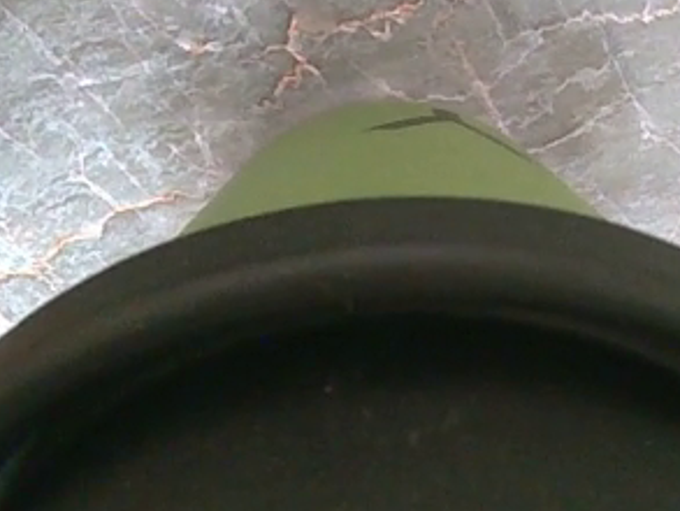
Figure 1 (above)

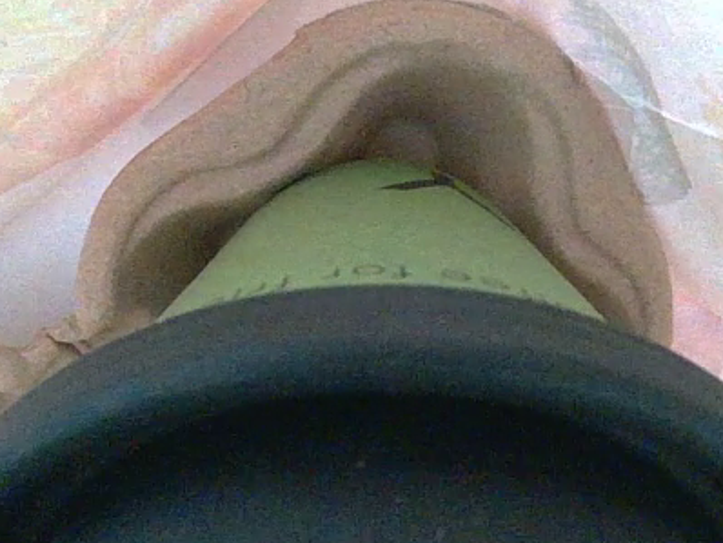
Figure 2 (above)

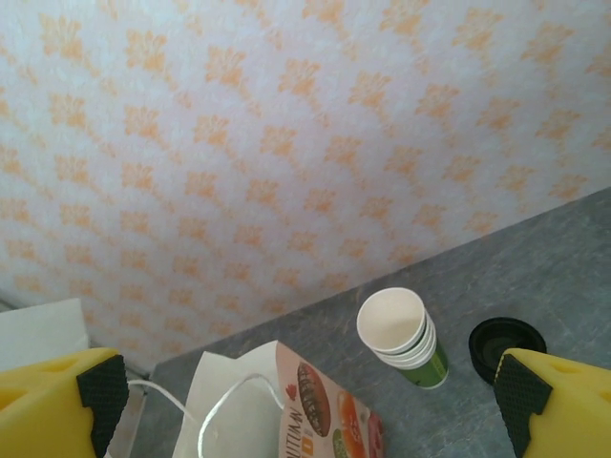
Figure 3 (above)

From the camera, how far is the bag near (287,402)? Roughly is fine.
14 inches
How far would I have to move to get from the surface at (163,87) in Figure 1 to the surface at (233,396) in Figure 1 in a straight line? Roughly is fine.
4 inches
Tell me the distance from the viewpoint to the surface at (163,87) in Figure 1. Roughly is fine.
6 inches
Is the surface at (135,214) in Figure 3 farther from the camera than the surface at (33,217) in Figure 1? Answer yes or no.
yes
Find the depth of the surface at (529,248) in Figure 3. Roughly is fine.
24 inches
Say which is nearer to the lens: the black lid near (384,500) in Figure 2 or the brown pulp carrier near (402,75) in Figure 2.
the black lid
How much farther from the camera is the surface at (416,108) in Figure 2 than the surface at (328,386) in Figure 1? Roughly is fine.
3 inches
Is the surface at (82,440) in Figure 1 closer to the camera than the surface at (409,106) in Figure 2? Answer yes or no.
yes
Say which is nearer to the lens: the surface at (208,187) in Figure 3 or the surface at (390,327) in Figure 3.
the surface at (390,327) in Figure 3
